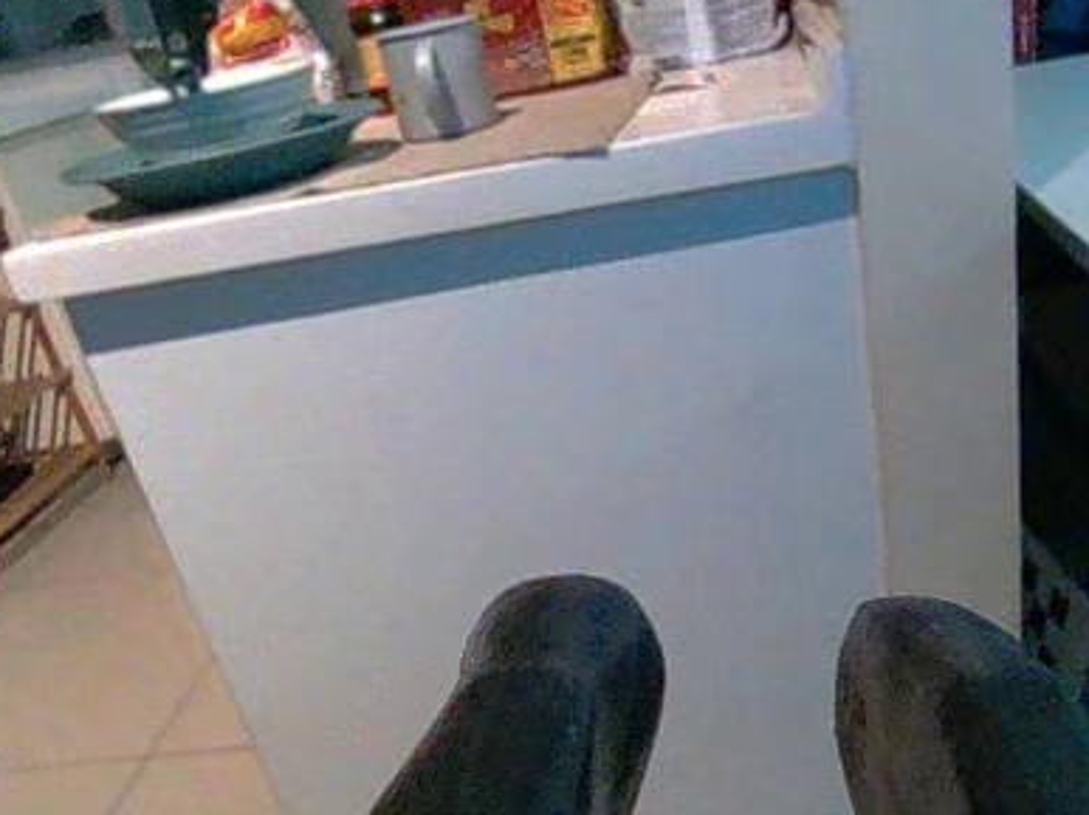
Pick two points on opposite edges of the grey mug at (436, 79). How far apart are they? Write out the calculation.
True size ≈ 7.1 cm
Edges: (392, 89), (485, 69)
Size in pixels = √((485 − 392)² + (89 − 69)²) = 95 px
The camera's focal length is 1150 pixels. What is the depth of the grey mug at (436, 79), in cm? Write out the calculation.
Distance from the camera = focal length × true size ÷ size in pixels = 1150 × 7.1 ÷ 95 = 85.9 cm
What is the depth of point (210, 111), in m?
0.763
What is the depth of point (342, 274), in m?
0.754
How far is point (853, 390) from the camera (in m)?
0.765
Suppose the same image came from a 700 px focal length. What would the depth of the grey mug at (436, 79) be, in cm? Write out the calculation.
Distance from the camera = focal length × true size ÷ size in pixels = 700 × 7.1 ÷ 95 = 52.3 cm
